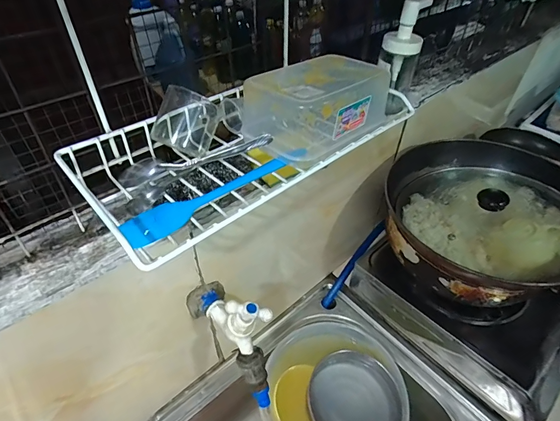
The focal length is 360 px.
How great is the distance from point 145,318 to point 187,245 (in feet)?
0.669

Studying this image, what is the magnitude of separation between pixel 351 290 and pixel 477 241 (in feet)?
0.902

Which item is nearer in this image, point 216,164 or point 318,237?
point 216,164

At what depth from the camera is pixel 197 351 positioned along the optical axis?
0.573 meters

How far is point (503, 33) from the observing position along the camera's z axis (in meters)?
0.935

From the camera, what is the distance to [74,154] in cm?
34.9

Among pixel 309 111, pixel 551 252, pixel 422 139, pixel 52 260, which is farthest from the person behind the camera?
pixel 422 139

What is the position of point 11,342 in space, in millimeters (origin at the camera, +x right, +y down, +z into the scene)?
(-240, 118, 323)

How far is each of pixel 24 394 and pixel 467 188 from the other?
682mm

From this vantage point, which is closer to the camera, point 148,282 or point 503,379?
point 148,282

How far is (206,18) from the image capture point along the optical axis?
4.559 ft

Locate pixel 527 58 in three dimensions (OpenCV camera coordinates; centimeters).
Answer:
(71.5, -44.0, 102.9)

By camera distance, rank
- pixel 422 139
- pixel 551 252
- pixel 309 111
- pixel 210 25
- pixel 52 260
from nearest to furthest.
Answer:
pixel 309 111 < pixel 52 260 < pixel 551 252 < pixel 422 139 < pixel 210 25

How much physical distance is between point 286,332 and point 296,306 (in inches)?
2.26

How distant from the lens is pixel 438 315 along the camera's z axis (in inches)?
23.65

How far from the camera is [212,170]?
0.410 meters

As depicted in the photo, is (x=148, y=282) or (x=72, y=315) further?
(x=148, y=282)

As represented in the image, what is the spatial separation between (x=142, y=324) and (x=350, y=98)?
352mm

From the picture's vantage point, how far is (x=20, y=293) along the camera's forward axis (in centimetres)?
34.5

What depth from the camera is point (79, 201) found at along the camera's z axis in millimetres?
392

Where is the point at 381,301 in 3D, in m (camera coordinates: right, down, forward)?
(0.193, 0.172, 0.677)

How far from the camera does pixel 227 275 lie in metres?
0.514

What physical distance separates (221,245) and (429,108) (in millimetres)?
497
